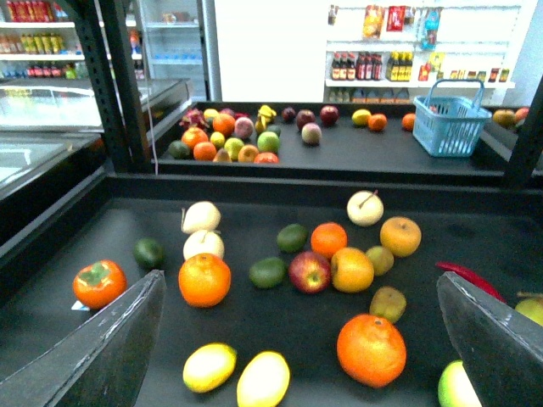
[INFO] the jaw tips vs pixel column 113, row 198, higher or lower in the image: lower
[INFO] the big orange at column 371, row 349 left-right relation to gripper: right
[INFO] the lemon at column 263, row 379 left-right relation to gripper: left
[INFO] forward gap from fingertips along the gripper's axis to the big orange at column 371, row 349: 9.2 in
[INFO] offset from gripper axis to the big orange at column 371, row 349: right: 5.2 in and down: 13.4 in
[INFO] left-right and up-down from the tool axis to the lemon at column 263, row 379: left: 0.8 in and down: 14.3 in
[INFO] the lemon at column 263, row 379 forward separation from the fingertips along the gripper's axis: 8.0 in
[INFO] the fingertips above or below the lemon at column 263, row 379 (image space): above
